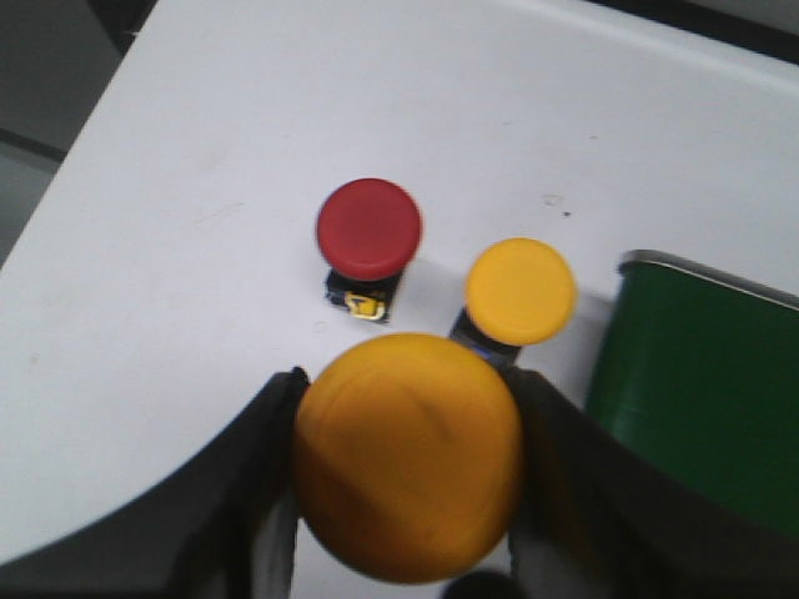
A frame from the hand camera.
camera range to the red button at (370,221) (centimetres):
21.5
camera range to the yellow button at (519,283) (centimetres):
20.9
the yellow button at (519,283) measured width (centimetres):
3.7
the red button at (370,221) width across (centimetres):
3.7
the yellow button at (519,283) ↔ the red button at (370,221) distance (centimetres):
5.6
